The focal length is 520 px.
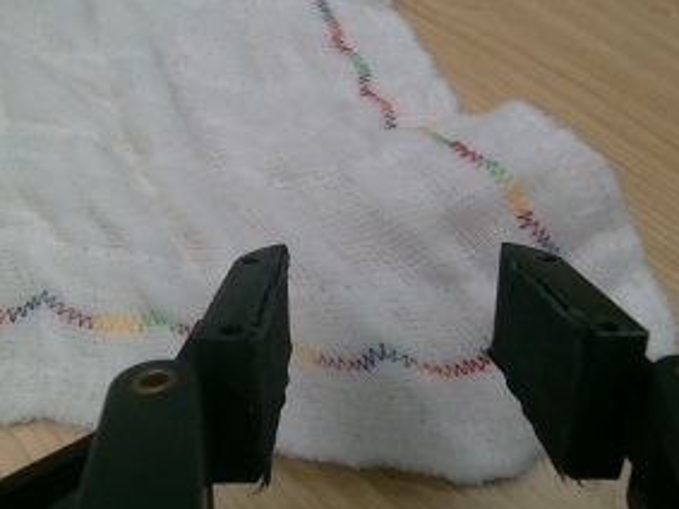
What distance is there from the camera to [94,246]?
15.0cm

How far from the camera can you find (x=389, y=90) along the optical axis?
190 millimetres

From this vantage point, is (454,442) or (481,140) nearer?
(454,442)

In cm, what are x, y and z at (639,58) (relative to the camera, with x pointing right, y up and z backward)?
(12.4, 8.1, -21.0)

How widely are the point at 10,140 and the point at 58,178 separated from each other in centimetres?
2.3

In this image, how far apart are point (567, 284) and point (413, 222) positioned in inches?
3.00

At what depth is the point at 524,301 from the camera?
86mm

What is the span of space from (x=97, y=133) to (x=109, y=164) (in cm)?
1.4

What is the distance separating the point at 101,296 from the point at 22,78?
91 mm

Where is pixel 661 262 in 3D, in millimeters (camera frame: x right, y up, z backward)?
(103, -3, -164)

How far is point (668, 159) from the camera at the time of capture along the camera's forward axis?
185mm

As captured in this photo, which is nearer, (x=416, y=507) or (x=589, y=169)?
(x=416, y=507)

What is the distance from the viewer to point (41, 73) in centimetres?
18.0

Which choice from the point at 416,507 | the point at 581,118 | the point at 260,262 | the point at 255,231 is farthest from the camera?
the point at 581,118

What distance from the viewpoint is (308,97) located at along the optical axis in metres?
0.184

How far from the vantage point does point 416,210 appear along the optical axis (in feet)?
0.508

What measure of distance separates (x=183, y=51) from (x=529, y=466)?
0.175m

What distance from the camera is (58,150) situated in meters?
0.165

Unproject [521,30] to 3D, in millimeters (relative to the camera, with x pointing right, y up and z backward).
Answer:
(76, 93, -213)

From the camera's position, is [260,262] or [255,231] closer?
[260,262]

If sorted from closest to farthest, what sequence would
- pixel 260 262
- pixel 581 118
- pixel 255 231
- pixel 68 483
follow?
1. pixel 68 483
2. pixel 260 262
3. pixel 255 231
4. pixel 581 118

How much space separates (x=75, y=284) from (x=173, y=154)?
5.0 cm

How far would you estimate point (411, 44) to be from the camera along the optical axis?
0.203m
